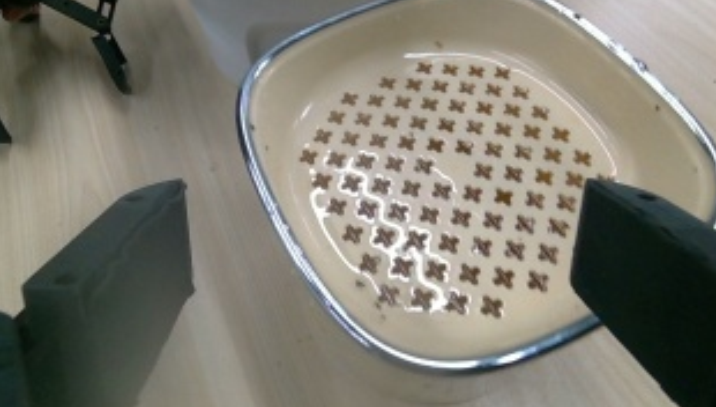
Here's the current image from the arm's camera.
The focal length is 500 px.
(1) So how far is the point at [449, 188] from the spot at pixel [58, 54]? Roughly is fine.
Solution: Roughly 341mm.
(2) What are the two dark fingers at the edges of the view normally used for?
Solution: They are used for grasping and holding objects.
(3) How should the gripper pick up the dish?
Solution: Gently, by its rim, keeping it level.
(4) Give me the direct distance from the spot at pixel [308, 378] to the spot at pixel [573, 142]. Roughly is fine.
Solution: ~166mm
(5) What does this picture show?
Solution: A cream-coloured dish with a shiny metallic rim and a pattern of brown crosses inside sits on a pale wood-look surface, with two dark gripper fingers in front of it.
